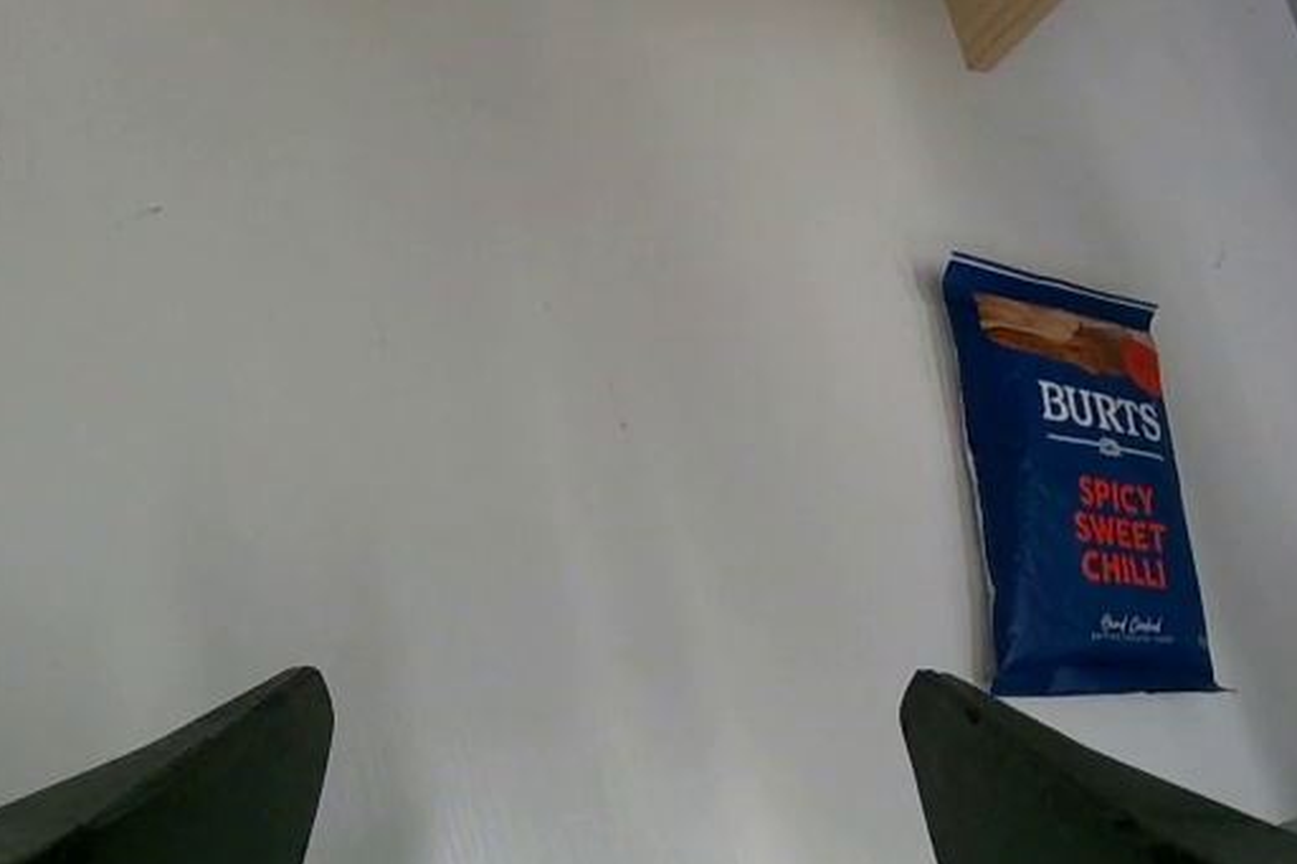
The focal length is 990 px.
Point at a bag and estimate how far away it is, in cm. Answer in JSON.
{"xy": [1085, 540], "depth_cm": 41.7}
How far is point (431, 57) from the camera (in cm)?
37.6
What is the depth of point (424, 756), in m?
0.306
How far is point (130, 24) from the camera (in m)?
0.330
